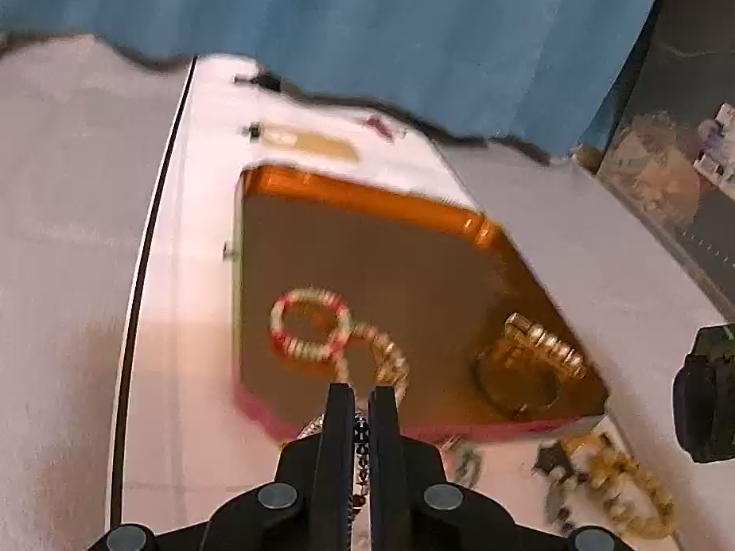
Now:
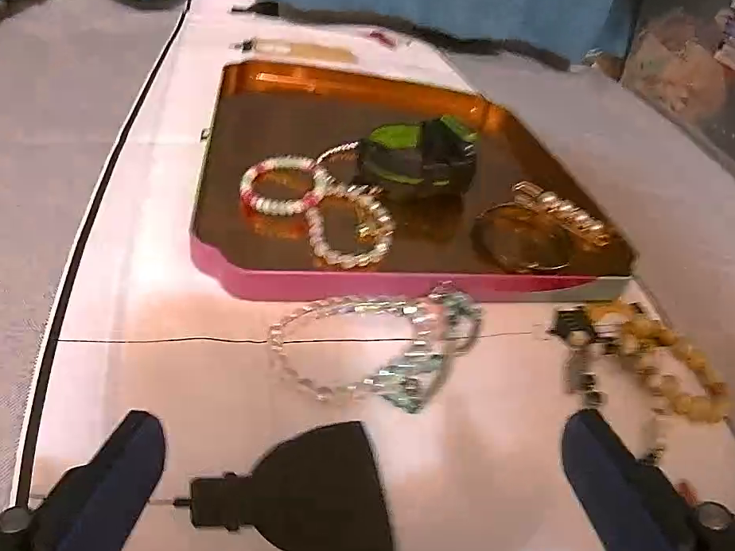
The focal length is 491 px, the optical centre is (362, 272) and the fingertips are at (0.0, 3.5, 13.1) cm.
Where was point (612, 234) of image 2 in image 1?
[589, 367]
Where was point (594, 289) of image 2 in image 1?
[573, 427]
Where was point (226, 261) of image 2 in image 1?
[270, 415]
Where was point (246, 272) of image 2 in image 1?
[289, 424]
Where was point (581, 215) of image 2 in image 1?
[563, 348]
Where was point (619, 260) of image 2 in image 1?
[594, 396]
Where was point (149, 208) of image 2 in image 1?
[184, 341]
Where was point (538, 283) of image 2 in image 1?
[528, 424]
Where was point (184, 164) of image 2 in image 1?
[211, 287]
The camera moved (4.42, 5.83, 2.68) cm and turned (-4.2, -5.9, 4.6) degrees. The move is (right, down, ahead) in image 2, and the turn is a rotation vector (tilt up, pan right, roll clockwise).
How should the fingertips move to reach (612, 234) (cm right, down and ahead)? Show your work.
Match in image 1: (589, 367)
Lens distortion: too large to triangulate
Estimated depth ≈ 28.9 cm
Right of the camera ≈ 16.3 cm
Down from the camera ≈ -2.5 cm
From the fingertips = (right, down, depth) − fingertips = (16.3, -2.5, 28.9) − (0.0, 3.5, 13.1) = (16.3, -6.0, 15.8) cm
Between the fingers? no
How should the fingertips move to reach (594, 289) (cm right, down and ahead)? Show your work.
Match in image 1: (573, 427)
Lens distortion: too large to triangulate
Estimated depth ≈ 24.7 cm
Right of the camera ≈ 12.7 cm
Down from the camera ≈ 0.9 cm
From the fingertips = (right, down, depth) − fingertips = (12.7, 0.9, 24.7) − (0.0, 3.5, 13.1) = (12.7, -2.6, 11.6) cm
Between the fingers? no
